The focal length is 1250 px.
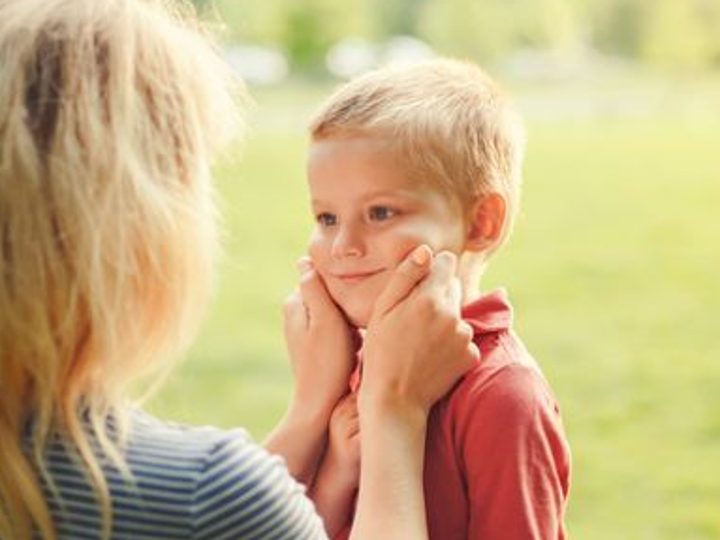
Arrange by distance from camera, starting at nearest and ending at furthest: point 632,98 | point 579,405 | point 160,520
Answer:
1. point 160,520
2. point 579,405
3. point 632,98

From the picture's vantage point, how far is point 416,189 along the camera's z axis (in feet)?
6.61

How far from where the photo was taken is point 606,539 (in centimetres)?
522

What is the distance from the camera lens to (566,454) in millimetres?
1933

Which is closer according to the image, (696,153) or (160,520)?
(160,520)

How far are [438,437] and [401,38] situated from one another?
56.1 metres

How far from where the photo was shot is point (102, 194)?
1416mm

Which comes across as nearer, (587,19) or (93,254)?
(93,254)

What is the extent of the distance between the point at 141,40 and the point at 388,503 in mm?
693

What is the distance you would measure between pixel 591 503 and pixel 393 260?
12.7ft

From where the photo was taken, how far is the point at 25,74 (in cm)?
141

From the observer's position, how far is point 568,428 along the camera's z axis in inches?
266

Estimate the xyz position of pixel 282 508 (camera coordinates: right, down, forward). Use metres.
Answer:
(-0.09, 0.27, 1.42)

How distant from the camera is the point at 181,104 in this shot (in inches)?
59.4

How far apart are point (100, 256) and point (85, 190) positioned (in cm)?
8

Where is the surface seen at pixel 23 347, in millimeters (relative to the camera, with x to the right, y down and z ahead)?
(-380, 87, 1403)

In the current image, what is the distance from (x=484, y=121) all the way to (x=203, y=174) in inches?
26.5

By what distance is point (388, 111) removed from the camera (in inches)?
79.2

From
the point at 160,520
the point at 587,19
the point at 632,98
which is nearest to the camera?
the point at 160,520

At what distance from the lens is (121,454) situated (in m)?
1.40

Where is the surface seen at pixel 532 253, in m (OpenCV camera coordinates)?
(1.59, -0.16, 11.51)

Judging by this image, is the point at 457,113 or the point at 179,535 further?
the point at 457,113

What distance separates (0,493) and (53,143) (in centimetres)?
40
